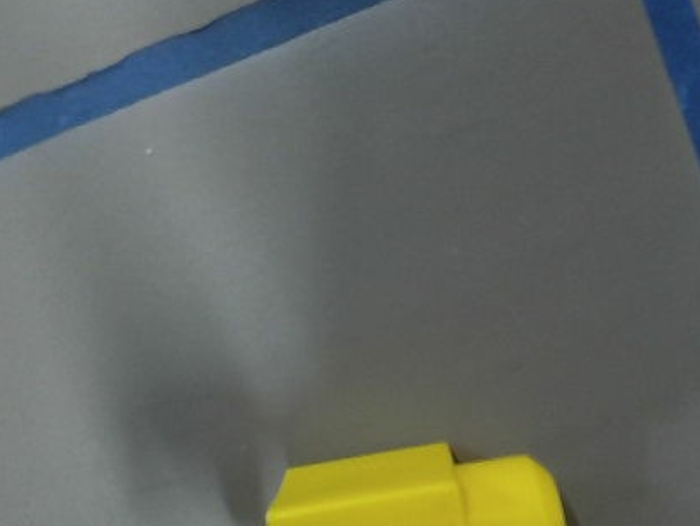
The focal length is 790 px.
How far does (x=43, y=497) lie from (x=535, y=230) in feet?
0.418

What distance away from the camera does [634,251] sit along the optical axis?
6.77 inches

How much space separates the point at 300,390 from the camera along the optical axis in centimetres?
17.9

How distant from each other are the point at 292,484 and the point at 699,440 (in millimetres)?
92

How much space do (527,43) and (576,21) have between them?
0.038 feet

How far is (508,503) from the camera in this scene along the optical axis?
152mm

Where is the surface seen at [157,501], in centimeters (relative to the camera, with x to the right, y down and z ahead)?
(-4.4, 5.5, 18.2)

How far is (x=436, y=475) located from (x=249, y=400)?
0.049 m

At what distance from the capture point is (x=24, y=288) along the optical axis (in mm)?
182

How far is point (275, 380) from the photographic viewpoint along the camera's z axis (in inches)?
7.05

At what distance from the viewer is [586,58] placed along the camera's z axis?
0.563 ft

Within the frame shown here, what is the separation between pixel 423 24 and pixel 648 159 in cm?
5.7

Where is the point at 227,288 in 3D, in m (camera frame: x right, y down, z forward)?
(-0.027, 0.006, 0.179)

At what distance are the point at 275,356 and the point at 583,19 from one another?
0.100 m

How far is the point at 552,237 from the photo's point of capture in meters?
0.173

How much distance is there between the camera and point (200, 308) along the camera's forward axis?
17.9cm

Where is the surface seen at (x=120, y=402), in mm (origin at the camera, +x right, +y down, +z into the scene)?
(-52, 32, 181)

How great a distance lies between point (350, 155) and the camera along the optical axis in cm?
17.6
